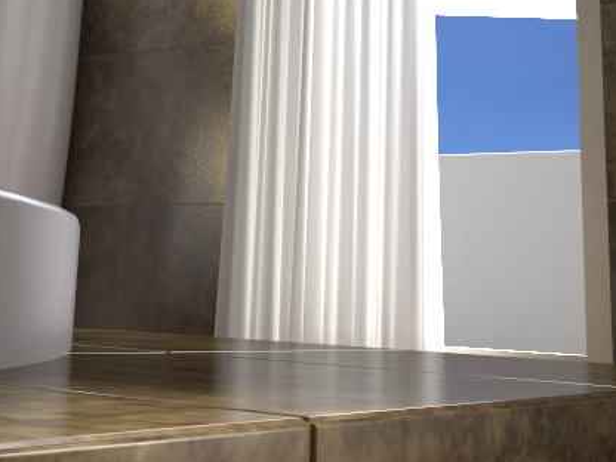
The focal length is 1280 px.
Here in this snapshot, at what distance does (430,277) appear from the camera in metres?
2.55

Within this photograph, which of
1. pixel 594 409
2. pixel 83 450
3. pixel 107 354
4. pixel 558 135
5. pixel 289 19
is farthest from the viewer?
pixel 558 135

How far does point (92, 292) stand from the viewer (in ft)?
9.95

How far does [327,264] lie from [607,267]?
539 mm

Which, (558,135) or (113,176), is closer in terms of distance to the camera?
(113,176)

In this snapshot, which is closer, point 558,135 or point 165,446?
point 165,446

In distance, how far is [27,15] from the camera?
2.82 m

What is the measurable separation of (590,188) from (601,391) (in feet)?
6.03

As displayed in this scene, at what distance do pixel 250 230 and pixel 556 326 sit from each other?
8.72 feet

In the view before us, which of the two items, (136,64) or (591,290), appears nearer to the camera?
(591,290)

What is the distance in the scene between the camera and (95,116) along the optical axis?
3.07 metres

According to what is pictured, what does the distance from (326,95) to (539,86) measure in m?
14.8

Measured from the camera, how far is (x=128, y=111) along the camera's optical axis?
3013 millimetres

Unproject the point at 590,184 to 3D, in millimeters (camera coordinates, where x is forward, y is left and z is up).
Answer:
(2493, -531, 92)

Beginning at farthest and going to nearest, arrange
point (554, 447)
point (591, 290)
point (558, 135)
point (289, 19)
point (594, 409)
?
point (558, 135) → point (289, 19) → point (591, 290) → point (594, 409) → point (554, 447)

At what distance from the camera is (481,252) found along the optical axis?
17.5ft

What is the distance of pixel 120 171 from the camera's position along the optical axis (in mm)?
3012

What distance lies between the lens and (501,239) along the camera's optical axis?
5300 mm

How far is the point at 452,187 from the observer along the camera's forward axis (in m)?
5.43

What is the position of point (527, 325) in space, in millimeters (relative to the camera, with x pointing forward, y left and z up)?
(5226, -846, -343)

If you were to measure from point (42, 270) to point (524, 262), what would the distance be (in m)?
4.63

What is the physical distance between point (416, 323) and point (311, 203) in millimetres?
327

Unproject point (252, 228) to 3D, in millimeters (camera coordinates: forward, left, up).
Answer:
(2765, 118, 7)
